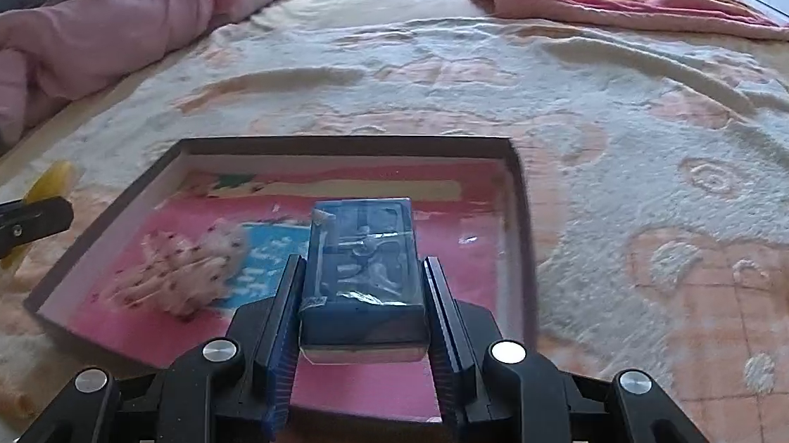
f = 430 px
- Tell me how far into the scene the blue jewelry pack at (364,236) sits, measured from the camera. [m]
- 0.113 m
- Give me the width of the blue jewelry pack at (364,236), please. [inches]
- 1.1 in
